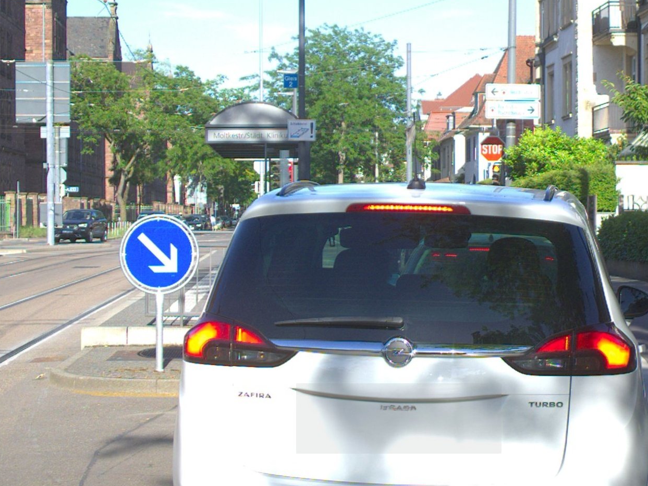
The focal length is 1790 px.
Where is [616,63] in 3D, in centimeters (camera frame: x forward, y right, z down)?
(6653, 1095, -669)

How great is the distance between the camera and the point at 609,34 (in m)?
66.5

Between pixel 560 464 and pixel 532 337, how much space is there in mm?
469

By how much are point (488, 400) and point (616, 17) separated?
6037 cm

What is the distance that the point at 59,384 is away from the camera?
15.4 m

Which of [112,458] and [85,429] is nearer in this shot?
[112,458]

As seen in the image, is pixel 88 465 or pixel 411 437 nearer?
pixel 411 437

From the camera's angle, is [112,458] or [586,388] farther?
[112,458]

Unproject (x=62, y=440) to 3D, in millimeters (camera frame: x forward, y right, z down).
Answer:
(11938, -1736, 1302)

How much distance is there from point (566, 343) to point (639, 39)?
58.5 metres

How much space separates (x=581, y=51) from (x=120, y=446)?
59984 millimetres

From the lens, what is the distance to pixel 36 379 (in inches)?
617

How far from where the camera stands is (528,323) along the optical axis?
625cm

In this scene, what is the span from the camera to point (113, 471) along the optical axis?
10.4 metres

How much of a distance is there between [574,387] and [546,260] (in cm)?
47

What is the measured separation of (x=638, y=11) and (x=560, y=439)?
2412 inches

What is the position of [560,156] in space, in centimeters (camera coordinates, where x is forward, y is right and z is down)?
(5629, 746, -270)

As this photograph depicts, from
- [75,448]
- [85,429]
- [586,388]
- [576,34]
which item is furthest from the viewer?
[576,34]

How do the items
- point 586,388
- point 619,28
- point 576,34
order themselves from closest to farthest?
point 586,388
point 619,28
point 576,34

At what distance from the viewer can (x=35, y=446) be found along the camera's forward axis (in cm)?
1156

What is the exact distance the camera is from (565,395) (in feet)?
20.4

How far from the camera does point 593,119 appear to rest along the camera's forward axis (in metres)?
67.1

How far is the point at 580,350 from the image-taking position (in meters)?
6.22
